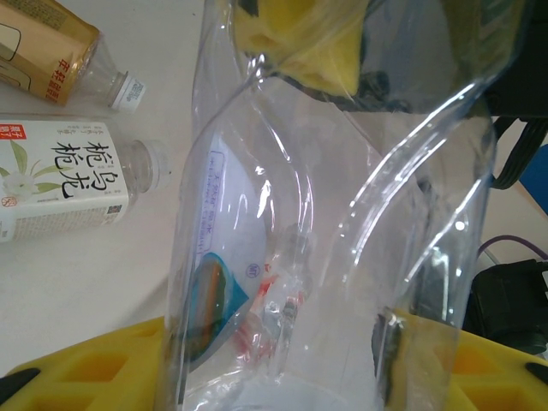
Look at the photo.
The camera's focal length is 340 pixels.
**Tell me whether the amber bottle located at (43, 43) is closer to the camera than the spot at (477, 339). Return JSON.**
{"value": false}

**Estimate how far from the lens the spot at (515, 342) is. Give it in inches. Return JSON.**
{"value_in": 13}

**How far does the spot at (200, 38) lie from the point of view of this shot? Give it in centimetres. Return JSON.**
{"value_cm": 41}

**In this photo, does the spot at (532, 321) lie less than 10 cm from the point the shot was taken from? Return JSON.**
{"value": false}

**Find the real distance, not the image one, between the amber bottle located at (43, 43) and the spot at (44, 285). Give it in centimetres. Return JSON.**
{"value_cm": 16}

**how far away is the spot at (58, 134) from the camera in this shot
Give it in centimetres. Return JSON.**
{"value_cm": 20}

